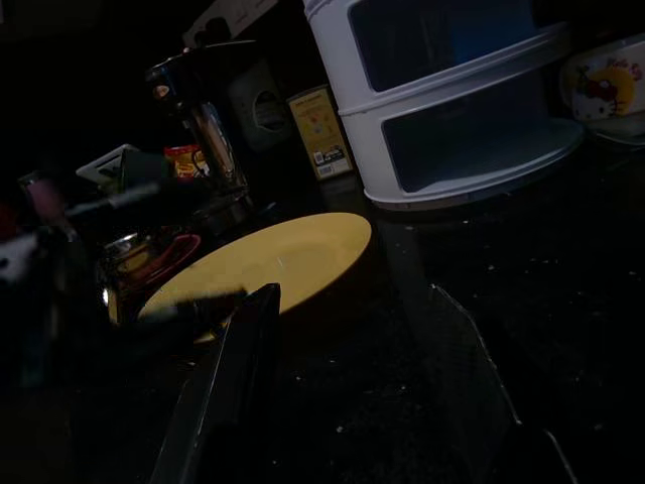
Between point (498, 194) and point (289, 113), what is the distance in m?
0.402

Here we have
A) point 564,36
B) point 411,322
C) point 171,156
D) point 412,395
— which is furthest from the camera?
point 171,156

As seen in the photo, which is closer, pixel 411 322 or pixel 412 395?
pixel 412 395

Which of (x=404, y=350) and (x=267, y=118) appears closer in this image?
(x=404, y=350)

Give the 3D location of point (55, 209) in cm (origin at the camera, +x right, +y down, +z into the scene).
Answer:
(-70.1, -6.7, 106.7)

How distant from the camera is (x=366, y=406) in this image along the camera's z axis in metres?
0.186

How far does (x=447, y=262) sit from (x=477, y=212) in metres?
0.083

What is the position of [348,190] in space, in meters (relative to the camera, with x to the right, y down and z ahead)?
(0.037, -0.063, 0.571)

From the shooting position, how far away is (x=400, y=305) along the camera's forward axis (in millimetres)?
255

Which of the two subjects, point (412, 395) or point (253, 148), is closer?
point (412, 395)

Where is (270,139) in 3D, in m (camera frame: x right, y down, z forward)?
(-0.081, -0.150, 0.644)

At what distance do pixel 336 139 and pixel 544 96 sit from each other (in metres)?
0.304

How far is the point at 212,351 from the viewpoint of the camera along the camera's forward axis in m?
0.078

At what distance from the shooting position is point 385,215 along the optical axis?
413 mm

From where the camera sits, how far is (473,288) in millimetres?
244

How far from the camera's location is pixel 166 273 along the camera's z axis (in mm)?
475

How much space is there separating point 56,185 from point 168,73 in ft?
2.332

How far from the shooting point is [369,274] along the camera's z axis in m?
0.308

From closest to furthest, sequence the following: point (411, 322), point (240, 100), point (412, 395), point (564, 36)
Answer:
point (412, 395), point (411, 322), point (564, 36), point (240, 100)

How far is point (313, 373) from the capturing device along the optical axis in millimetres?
223

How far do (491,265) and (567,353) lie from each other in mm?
94

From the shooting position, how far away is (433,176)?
0.409m
